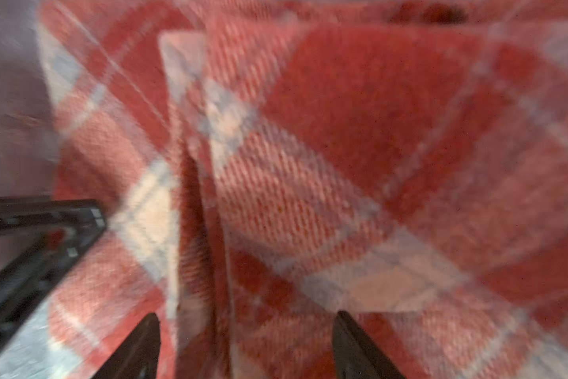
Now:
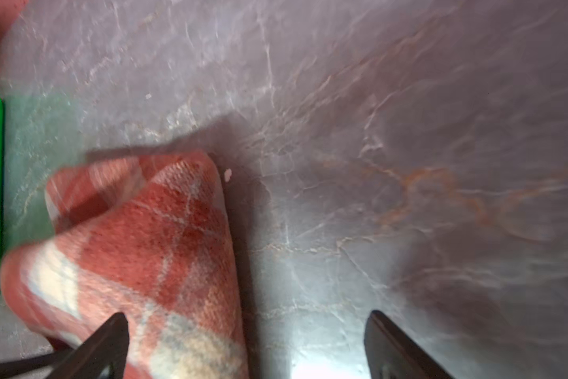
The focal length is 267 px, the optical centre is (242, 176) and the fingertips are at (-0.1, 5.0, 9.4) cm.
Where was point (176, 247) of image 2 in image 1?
[457, 115]
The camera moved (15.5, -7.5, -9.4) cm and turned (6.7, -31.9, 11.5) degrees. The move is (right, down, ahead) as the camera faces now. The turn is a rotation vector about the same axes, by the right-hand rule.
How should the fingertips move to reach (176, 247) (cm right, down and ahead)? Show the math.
Match in image 1: (457, 115)
Lens distortion: small
Without the rotation = (457, 115) rotated by (-6.7, 31.9, -11.5) degrees = (908, -20)
Shift in x = 908 - 176 = 732 px
Pixels from centre = 908 - 242 = 666 px
Depth = (focal length * move right - pixels from centre * move ahead) / shift = (267 * 15.5 - 666 * (-9.4)) / 732 = (4138.5 - (-6260.4)) / 732 = 10398.9 / 732 = 14.2 cm
Right of the camera ≈ -3.5 cm
Down from the camera ≈ 3.6 cm
Offset = (right, down, depth) - fingertips = (-3.5, 3.6, 14.2) - (-0.1, 5.0, 9.4) = (-3.4, -1.4, 4.8) cm
If I closed now, would that point be between the fingertips? no
